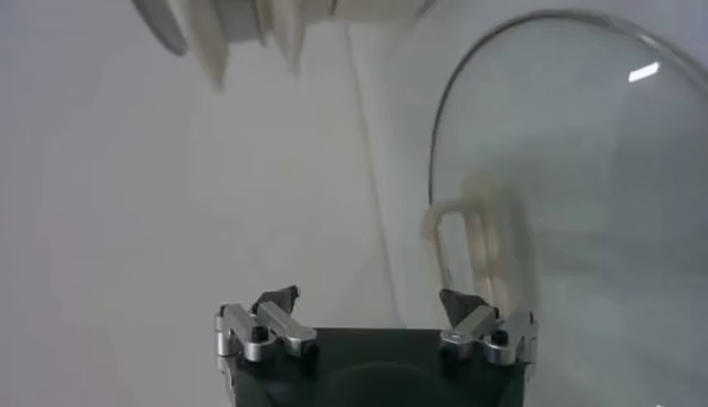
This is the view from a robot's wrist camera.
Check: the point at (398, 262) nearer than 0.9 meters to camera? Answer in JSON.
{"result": true}
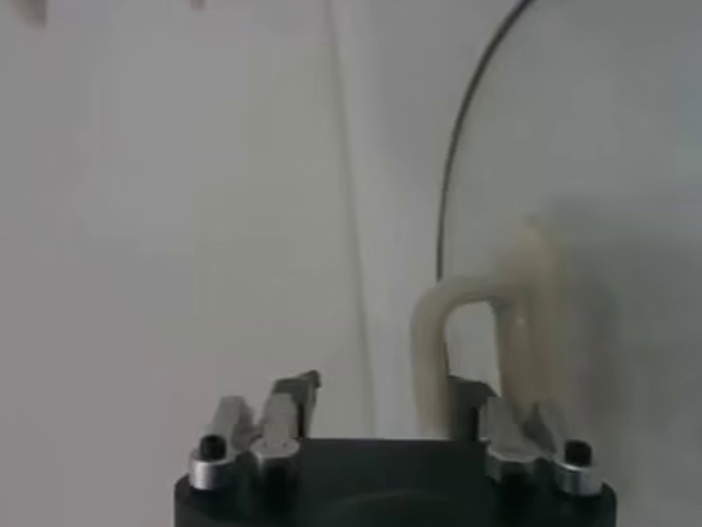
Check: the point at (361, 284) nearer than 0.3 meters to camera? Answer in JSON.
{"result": false}
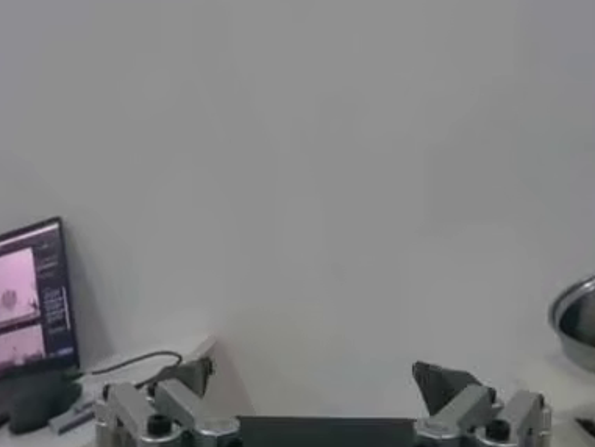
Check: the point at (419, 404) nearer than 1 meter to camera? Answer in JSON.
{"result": true}
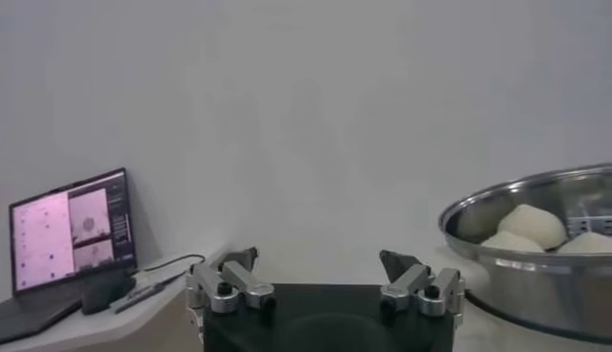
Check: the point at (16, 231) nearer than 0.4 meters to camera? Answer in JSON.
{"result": false}
